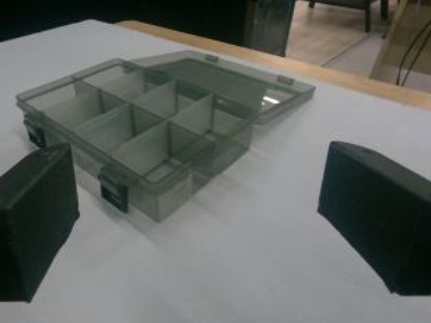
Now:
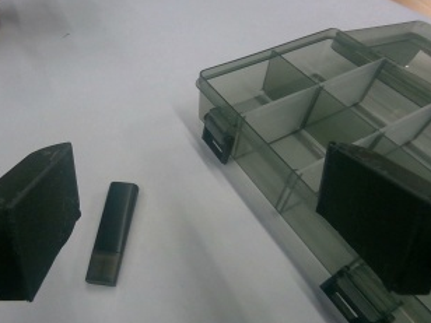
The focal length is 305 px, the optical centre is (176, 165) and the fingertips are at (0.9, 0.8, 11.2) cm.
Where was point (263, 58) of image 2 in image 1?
[67, 82]
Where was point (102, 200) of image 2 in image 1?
out of view
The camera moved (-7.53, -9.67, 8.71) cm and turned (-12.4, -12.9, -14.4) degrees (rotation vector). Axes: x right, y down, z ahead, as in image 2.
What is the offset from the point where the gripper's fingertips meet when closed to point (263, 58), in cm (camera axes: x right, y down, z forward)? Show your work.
Same point in image 1: (67, 82)
Lens distortion: small
Without the rotation = (67, 82) rotated by (12.4, 12.9, 14.4) degrees = (166, -6)
Parallax in x = 166 - 263 = -97 px
Pixels from centre = 166 - 176 = -10 px
Depth = (focal length * move right - pixels from centre * move ahead) / parallax = (305 * (-7.53) - (-10) * 8.71) / (-97) = (-2296.65 - (-87.1)) / (-97) = -2209.55 / (-97) = 22.8 cm
Right of the camera = (x - centre x) * depth / focal length = (263 - 176) * 22.8 / 305 = 6.5 cm
Down from the camera = (y - centre y) * depth / focal length = (58 - 165) * 22.8 / 305 = -8.0 cm
Offset = (right, down, depth) - fingertips = (6.5, -8.0, 22.8) - (0.9, 0.8, 11.2) = (5.6, -8.8, 11.6) cm
Would closing now pinch that exact spot? no
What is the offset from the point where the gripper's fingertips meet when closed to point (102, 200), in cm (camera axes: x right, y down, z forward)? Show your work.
Same point in image 1: out of view, so can't triangulate
Depth ~ 19.3 cm
Right of the camera = (x - centre x) * depth / focal length = (102 - 176) * 19.3 / 305 = -4.7 cm
Down from the camera = (y - centre y) * depth / focal length = (200 - 165) * 19.3 / 305 = 2.2 cm
Offset = (right, down, depth) - fingertips = (-4.7, 2.2, 19.3) - (0.9, 0.8, 11.2) = (-5.6, 1.4, 8.1) cm
Would closing now pinch that exact spot? no
